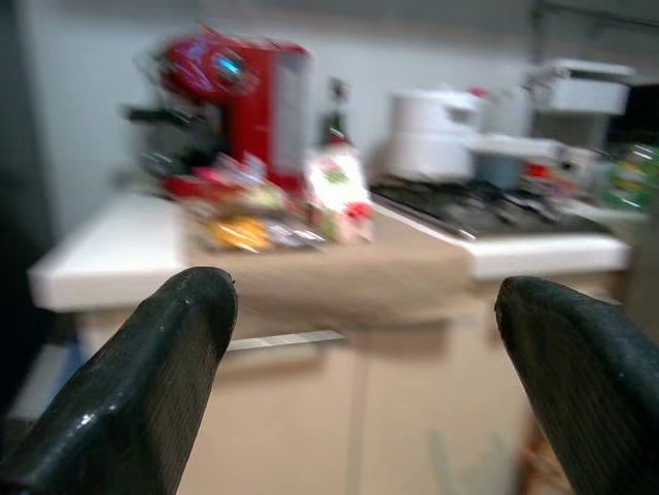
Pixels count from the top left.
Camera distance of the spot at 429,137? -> approx. 32.8 inches
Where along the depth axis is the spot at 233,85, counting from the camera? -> approx. 28.0 inches
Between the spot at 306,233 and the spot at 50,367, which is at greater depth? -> the spot at 306,233
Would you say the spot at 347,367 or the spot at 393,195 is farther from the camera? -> the spot at 393,195
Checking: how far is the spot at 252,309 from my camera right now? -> approx. 17.2 inches
